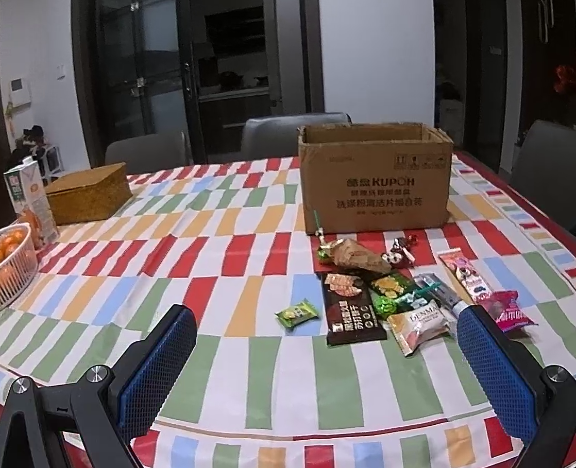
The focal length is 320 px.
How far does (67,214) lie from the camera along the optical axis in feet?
2.219

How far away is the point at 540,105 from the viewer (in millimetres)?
1921

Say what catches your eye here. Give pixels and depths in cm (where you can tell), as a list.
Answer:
- small green packet (297, 314): 34.6 cm
- white DENMA packet (421, 326): 28.8 cm
- juice carton (29, 202)
- black packet (349, 310): 33.7 cm
- pink packet (511, 311): 26.6 cm
- brown bag (359, 256): 37.2 cm

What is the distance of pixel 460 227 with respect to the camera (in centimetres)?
48.1

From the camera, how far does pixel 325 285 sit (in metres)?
0.380

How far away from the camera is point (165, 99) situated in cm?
172.2

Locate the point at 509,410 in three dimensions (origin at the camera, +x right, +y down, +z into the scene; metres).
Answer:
(0.057, 0.049, 0.059)

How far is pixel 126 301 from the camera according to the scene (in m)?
0.408

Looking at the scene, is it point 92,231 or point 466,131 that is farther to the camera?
point 466,131

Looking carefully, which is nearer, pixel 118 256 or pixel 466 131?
pixel 118 256

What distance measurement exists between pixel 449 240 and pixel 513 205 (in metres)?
0.228

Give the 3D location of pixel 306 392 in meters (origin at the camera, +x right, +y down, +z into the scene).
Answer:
(0.013, 0.148, 0.268)

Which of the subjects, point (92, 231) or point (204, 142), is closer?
point (92, 231)

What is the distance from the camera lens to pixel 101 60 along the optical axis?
62.83 inches

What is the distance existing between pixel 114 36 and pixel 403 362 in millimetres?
2230

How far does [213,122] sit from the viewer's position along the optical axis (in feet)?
11.766

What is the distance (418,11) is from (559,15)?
177.5cm

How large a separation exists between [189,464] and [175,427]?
0.137 ft
